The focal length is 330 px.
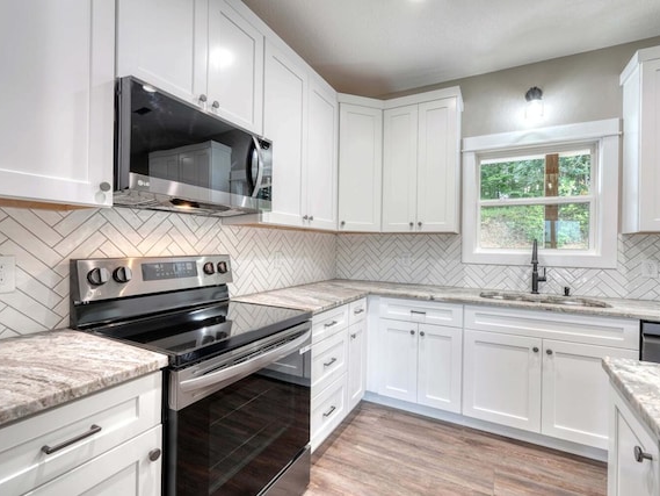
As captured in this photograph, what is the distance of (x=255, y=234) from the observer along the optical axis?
7.59ft

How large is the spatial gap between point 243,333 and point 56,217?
0.86 meters

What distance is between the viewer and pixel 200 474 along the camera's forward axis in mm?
1076

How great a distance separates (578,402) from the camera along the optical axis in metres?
1.89

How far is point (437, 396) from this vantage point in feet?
7.55

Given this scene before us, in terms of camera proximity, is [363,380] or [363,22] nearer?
[363,22]

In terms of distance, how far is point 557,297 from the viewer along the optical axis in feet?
7.49

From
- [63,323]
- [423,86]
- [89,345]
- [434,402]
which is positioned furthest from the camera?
[423,86]

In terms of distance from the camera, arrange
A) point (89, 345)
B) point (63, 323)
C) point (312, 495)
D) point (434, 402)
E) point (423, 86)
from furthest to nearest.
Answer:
1. point (423, 86)
2. point (434, 402)
3. point (312, 495)
4. point (63, 323)
5. point (89, 345)

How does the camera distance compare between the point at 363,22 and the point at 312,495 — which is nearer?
the point at 312,495

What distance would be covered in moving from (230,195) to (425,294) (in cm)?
149

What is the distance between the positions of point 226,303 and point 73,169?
1.04 meters

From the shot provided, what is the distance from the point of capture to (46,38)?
1.02 meters

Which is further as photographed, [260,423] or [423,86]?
[423,86]

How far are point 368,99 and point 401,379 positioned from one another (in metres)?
2.25

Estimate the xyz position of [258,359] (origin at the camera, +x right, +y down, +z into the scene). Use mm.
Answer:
(-281, 440, 1318)

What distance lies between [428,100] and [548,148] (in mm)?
1000

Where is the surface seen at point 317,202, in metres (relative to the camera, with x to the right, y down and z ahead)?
(-0.09, -0.33, 2.45)

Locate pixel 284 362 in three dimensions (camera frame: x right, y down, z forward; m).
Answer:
(-0.20, 0.52, 1.52)

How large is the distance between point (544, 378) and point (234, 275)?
79.7 inches

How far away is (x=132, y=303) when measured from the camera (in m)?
1.49

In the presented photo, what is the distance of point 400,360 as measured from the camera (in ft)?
7.96

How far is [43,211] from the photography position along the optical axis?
4.24 feet
